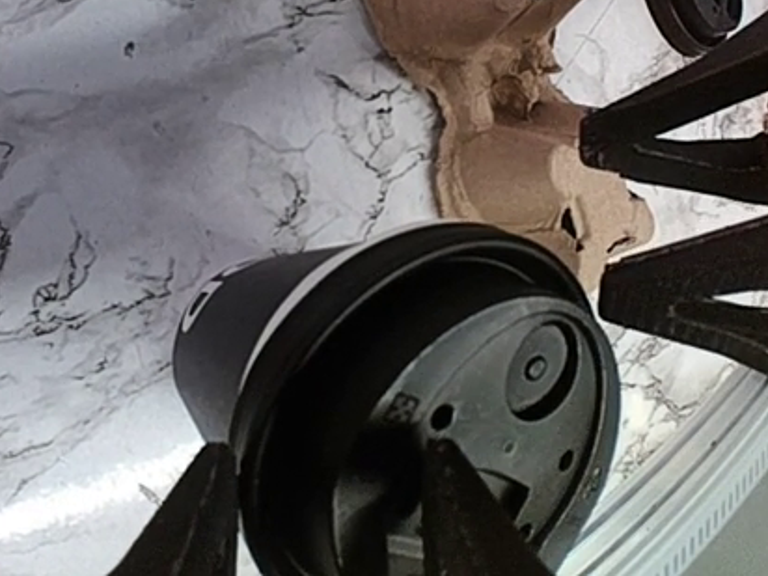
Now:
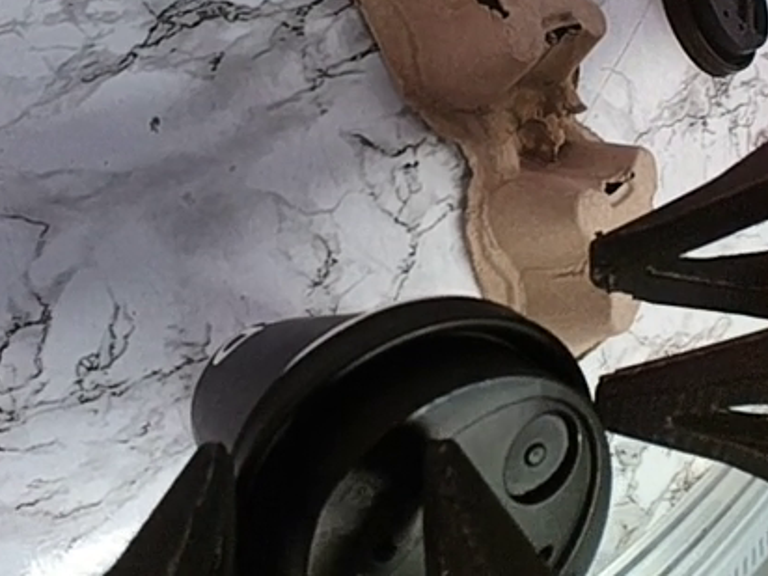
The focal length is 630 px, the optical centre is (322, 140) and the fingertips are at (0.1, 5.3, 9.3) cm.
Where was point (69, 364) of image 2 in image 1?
[26, 293]
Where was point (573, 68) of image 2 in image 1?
[550, 28]
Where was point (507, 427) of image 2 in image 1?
[503, 349]
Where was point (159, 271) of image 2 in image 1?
[124, 200]
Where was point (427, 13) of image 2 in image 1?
out of view
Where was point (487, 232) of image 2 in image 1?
[457, 183]
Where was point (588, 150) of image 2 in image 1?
[560, 110]
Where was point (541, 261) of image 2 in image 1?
[511, 216]
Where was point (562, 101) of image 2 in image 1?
[537, 60]
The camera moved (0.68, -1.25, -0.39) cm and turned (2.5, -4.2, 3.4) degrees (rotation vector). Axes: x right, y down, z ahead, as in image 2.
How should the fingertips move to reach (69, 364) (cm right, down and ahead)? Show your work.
In image 1: (26, 293)
Lens distortion: too large to triangulate
Estimated depth ≈ 18.7 cm
Right of the camera ≈ -8.3 cm
Down from the camera ≈ 7.3 cm
Offset = (right, down, depth) - fingertips = (-8.3, 7.3, 18.7) - (0.1, 5.3, 9.3) = (-8.4, 2.0, 9.4) cm
Between the fingers? no
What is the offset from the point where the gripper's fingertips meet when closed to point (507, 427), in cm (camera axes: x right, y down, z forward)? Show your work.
In image 1: (503, 349)
Lens distortion: too large to triangulate
Estimated depth ≈ 9.9 cm
Right of the camera ≈ 3.2 cm
Down from the camera ≈ 5.0 cm
Offset = (right, down, depth) - fingertips = (3.2, 5.0, 9.9) - (0.1, 5.3, 9.3) = (3.1, -0.3, 0.6) cm
Between the fingers? maybe
